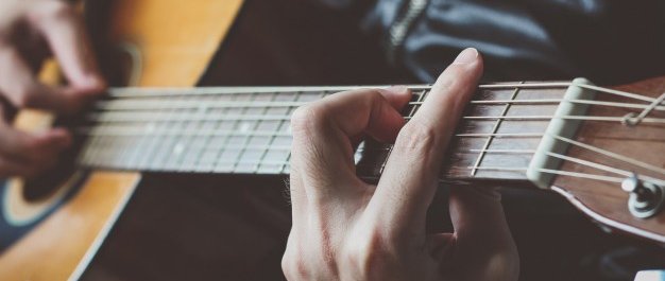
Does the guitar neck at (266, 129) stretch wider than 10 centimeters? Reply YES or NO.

NO

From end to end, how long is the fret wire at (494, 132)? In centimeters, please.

Around 4.1 centimeters

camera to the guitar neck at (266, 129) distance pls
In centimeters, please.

Around 50.3 centimeters

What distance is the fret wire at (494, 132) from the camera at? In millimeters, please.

Around 400 millimeters

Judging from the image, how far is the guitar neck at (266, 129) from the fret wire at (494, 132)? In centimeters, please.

Around 14.1 centimeters

